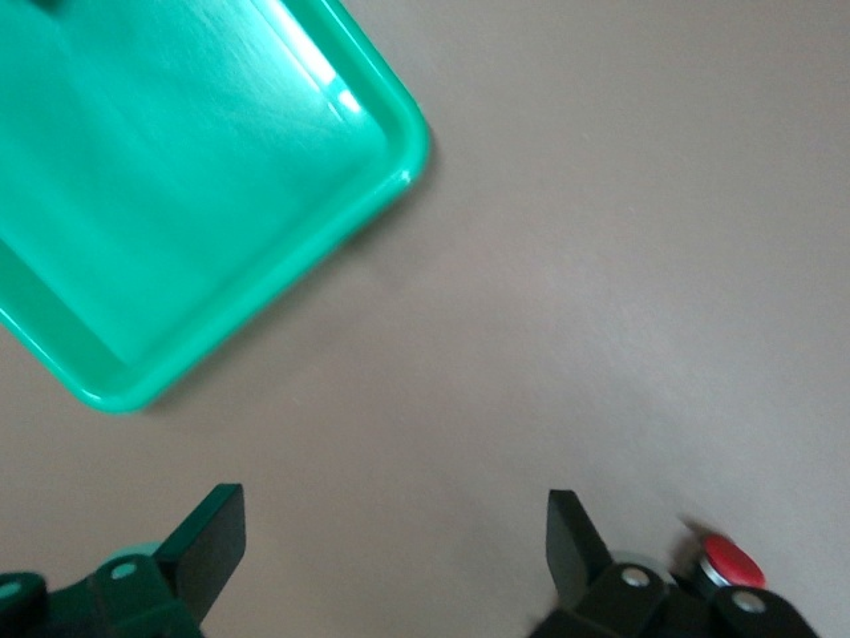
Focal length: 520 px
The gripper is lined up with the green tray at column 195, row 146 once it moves 11.8 centimeters to the left and 14.9 centimeters up.
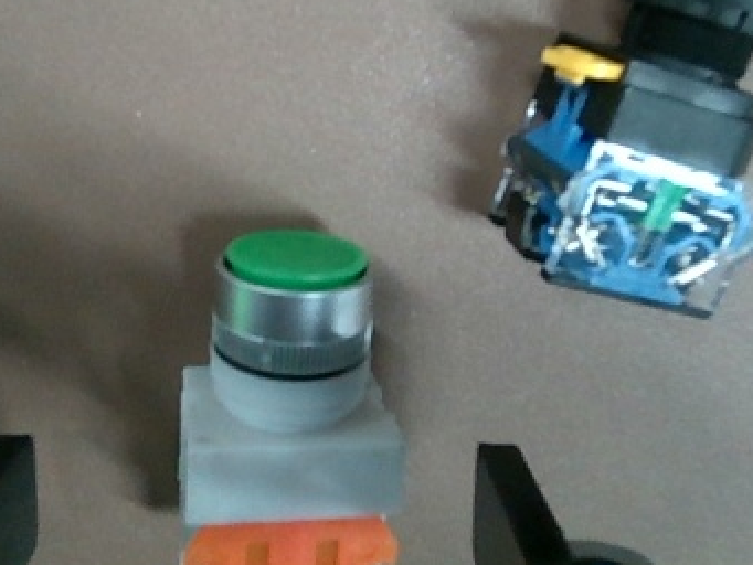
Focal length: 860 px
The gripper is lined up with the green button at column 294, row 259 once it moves 0.8 centimeters to the right and 5.1 centimeters up.
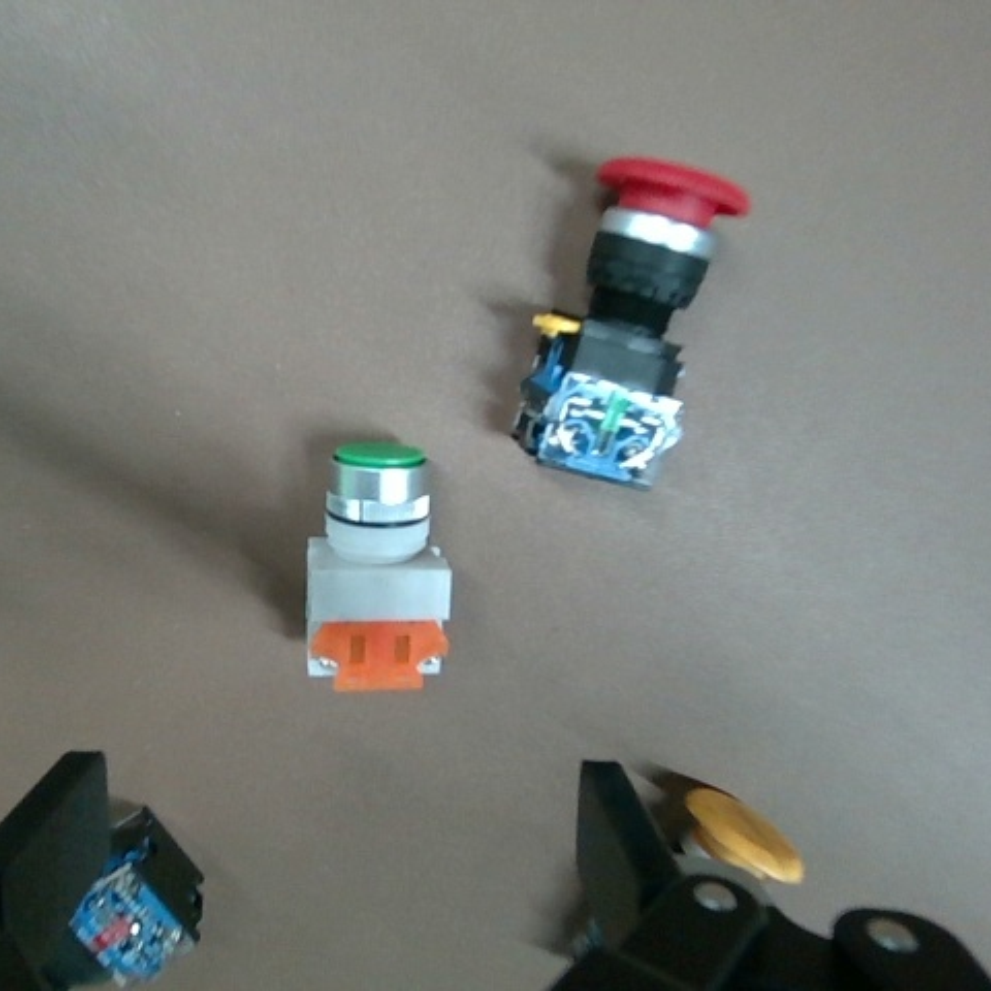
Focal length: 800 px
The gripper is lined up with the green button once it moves 0.6 centimeters to the right and 7.1 centimeters up.
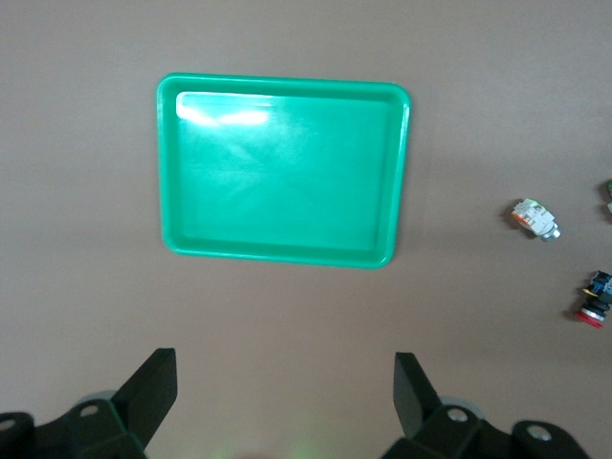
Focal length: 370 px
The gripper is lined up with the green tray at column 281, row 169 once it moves 3.0 centimeters to the left and 12.1 centimeters up.
